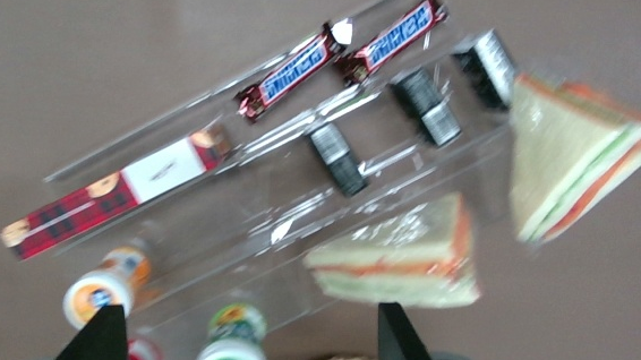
Q1. Length of the wedge near x=402, y=253 (longest side)? Tell me briefly.
A1. Probably 13.3 cm.

